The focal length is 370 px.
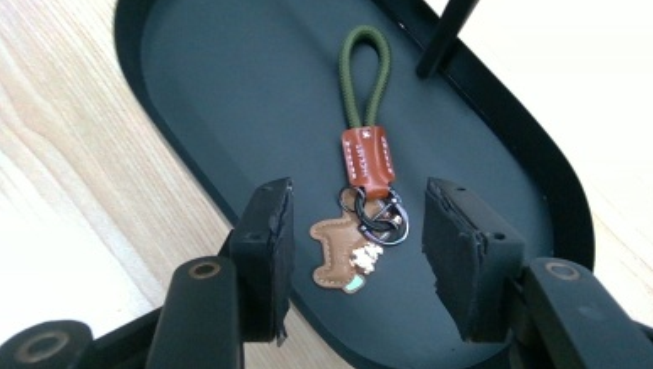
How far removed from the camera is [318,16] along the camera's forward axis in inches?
9.08

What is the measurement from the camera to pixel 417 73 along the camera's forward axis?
223 mm

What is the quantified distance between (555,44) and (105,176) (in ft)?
0.935

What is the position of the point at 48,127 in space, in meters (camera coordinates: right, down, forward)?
(-0.163, -0.034, 0.214)

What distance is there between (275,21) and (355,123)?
0.084 m

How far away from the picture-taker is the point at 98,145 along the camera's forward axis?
213 millimetres

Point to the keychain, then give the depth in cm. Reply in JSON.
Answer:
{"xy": [363, 194], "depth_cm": 20.4}

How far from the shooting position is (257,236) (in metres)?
0.073

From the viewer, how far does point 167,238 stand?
0.667 feet

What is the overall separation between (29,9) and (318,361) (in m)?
0.273

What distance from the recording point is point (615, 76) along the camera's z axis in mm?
226

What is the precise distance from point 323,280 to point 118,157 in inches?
5.38

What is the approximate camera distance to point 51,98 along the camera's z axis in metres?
0.218

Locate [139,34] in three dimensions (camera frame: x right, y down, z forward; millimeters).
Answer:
(-113, -91, 222)

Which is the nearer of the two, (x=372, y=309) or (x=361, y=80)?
(x=372, y=309)

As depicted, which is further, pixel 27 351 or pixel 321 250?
pixel 321 250

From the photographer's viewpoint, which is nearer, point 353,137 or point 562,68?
point 353,137

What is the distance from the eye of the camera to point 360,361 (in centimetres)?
18.3
